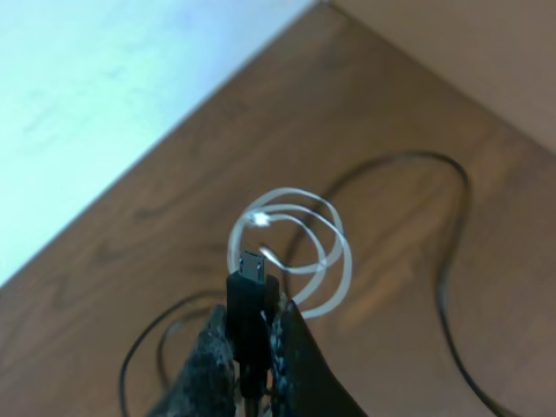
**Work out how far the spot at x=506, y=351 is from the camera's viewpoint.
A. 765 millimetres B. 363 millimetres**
B.

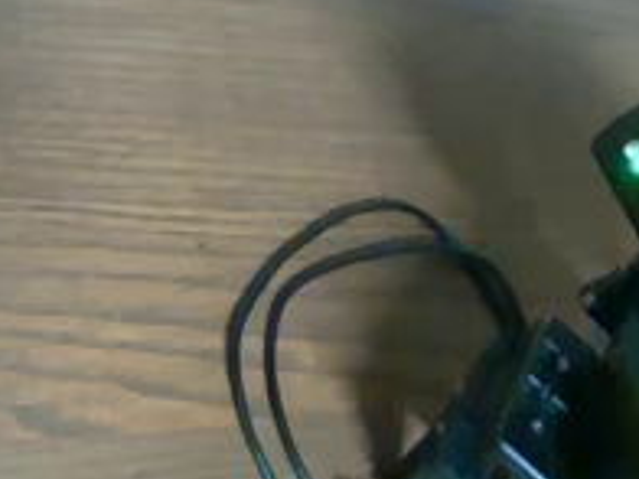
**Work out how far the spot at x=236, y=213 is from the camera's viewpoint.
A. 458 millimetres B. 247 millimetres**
A.

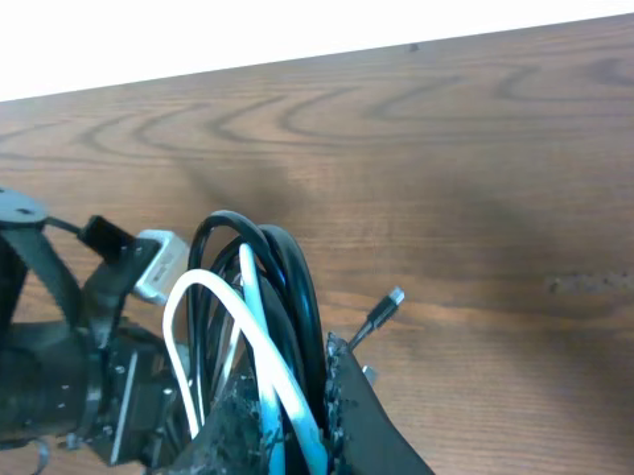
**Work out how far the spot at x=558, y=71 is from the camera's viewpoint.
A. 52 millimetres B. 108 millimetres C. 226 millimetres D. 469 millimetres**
D.

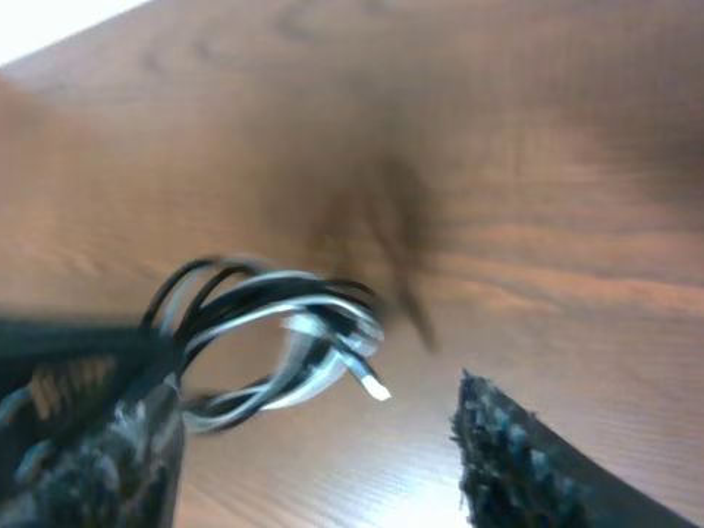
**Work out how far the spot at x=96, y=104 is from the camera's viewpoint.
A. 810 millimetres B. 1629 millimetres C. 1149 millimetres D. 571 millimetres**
D.

